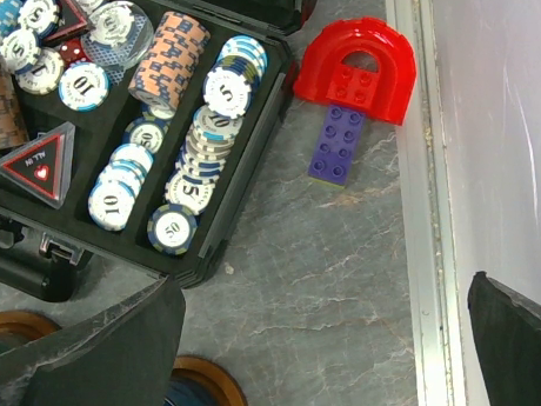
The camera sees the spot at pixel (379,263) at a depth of 41.5 centimetres.
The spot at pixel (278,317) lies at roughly 41.8 centimetres from the camera.
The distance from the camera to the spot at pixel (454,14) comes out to 42.0 centimetres.
